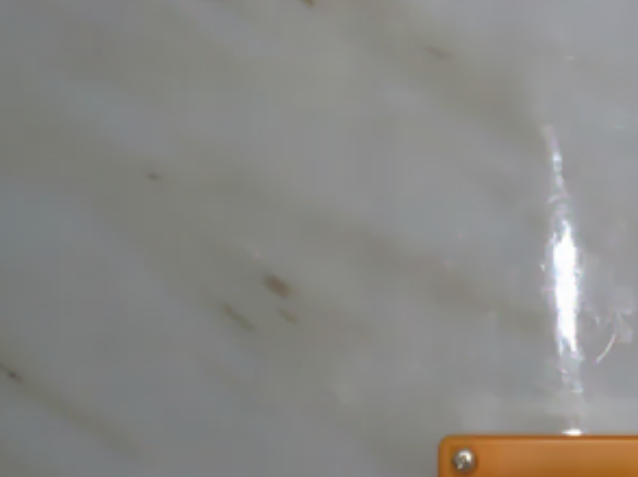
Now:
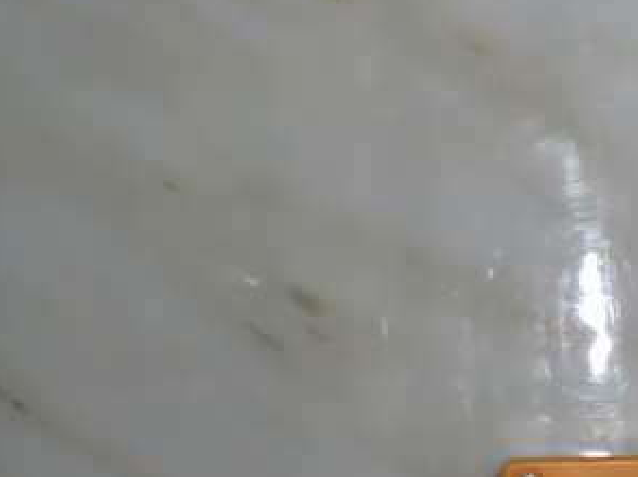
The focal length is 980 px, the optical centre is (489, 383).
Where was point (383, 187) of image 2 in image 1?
[349, 182]
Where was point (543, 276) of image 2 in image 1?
[498, 267]
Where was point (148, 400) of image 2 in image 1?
[132, 374]
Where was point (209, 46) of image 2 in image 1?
[191, 47]
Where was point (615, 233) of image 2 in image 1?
[563, 228]
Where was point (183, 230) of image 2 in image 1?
[165, 218]
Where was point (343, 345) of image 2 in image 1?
[311, 327]
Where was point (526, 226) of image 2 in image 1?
[481, 220]
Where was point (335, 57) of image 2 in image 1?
[307, 59]
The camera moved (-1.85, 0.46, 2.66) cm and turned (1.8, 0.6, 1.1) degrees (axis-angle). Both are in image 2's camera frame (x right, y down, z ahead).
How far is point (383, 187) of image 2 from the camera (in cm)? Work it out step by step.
Same point in image 1: (349, 182)
Lens distortion: small
With the camera's turn undone = (349, 182) rotated by (-1.8, -0.6, -1.1) degrees = (336, 216)
Shift in x = 336 - 383 = -47 px
Pixels from centre = 336 - 489 = -153 px
Depth = (focal length × move right - pixels from centre × move ahead) / shift = (980 × (-1.85) - (-153) × 2.66) / (-47) = (-1813 - (-406.98)) / (-47) = -1406.02 / (-47) = 29.9 cm
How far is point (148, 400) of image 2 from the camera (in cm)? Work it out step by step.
Same point in image 1: (132, 374)
Lens distortion: small
With the camera's turn undone = (132, 374) rotated by (-1.8, -0.6, -1.1) degrees = (120, 412)
Shift in x = 120 - 148 = -28 px
Pixels from centre = 120 - 489 = -369 px
Depth = (focal length × move right - pixels from centre × move ahead) / shift = (980 × (-1.85) - (-369) × 2.66) / (-28) = (-1813 - (-981.54)) / (-28) = -831.46 / (-28) = 29.7 cm
